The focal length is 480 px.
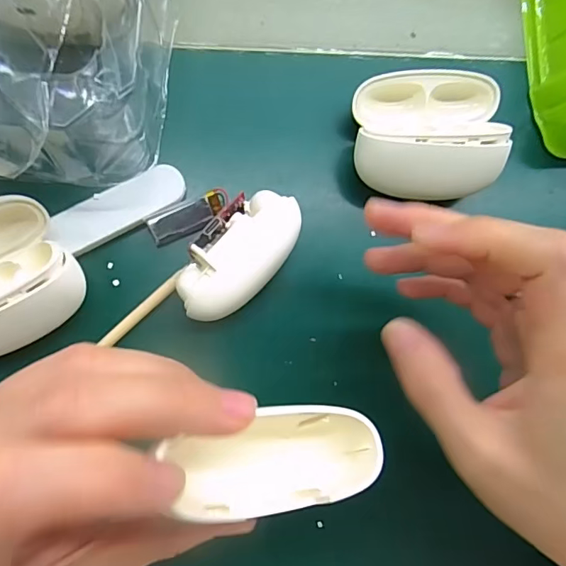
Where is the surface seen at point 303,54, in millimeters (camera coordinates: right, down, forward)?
(10, -110, 242)

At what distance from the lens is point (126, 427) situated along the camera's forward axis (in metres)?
0.102

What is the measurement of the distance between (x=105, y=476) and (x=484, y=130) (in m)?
0.208

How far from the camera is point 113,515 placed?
0.297 ft

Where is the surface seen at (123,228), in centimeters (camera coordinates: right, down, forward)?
(-7.0, -2.4, 21.3)

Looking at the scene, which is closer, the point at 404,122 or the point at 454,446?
the point at 454,446

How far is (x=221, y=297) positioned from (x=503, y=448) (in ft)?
0.385

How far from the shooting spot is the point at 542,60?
0.825 feet

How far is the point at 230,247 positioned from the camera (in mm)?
201

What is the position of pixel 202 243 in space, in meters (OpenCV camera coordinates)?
(-0.035, -0.017, 0.208)

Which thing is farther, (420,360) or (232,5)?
(232,5)

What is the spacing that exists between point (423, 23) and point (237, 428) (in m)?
0.227

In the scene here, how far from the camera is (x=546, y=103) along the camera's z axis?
248 millimetres

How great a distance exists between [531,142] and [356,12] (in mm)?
109

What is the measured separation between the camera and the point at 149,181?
0.717ft

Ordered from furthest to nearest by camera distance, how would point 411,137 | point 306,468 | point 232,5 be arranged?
1. point 232,5
2. point 411,137
3. point 306,468

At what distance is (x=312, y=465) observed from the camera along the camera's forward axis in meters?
0.147

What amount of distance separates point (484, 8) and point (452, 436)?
0.217 meters

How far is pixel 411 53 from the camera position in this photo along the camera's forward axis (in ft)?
0.816

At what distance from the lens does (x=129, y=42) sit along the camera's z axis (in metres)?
0.202

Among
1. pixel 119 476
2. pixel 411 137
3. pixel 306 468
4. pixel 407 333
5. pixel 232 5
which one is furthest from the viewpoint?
pixel 232 5

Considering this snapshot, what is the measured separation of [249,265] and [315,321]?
47 millimetres

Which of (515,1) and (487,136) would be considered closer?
(487,136)
